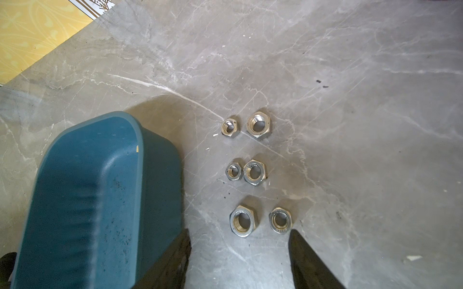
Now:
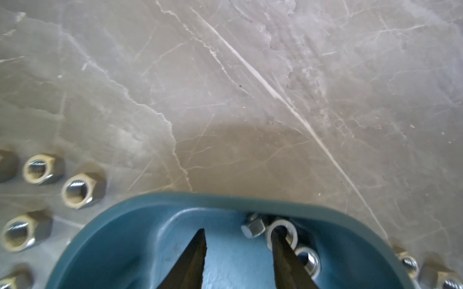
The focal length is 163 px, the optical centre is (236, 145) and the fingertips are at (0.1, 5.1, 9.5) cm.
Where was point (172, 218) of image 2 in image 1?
[109, 163]
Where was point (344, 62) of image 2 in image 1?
[178, 42]
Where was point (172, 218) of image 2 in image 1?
[110, 163]
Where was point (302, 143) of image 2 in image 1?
[165, 99]
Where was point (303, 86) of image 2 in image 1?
[160, 70]
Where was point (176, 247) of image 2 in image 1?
[114, 180]
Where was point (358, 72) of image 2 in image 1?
[186, 41]
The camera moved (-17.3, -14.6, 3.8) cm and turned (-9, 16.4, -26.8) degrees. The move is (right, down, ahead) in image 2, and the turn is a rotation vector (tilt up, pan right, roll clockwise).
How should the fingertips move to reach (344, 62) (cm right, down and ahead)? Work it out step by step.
In image 1: (178, 42)
Lens distortion: small
With the camera's turn undone = (178, 42) rotated by (9, -16.4, 26.8) degrees = (185, -46)
Parallax in x = 185 - 344 = -159 px
Pixels from centre = 185 - 236 = -51 px
Depth = (focal length * move right - pixels from centre * move ahead) / parallax = (163 * (-17.3) - (-51) * 3.8) / (-159) = (-2819.9 - (-193.8)) / (-159) = -2626.1 / (-159) = 16.5 cm
Right of the camera: about 11.0 cm
Down from the camera: about -7.8 cm
From the fingertips = (right, down, depth) - fingertips = (11.0, -7.8, 16.5) - (0.1, 5.1, 9.5) = (10.9, -12.9, 7.0) cm
Between the fingers? no
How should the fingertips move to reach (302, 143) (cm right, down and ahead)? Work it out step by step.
In image 1: (165, 99)
Lens distortion: small
With the camera's turn undone = (165, 99) rotated by (9, -16.4, 26.8) degrees = (138, 12)
Parallax in x = 138 - 302 = -164 px
Pixels from centre = 138 - 236 = -98 px
Depth = (focal length * move right - pixels from centre * move ahead) / parallax = (163 * (-17.3) - (-98) * 3.8) / (-164) = (-2819.9 - (-372.4)) / (-164) = -2447.5 / (-164) = 14.9 cm
Right of the camera = (x - centre x) * depth / focal length = (302 - 236) * 14.9 / 163 = 6.0 cm
Down from the camera = (y - centre y) * depth / focal length = (143 - 145) * 14.9 / 163 = -0.2 cm
From the fingertips = (right, down, depth) - fingertips = (6.0, -0.2, 14.9) - (0.1, 5.1, 9.5) = (5.9, -5.3, 5.4) cm
Between the fingers? no
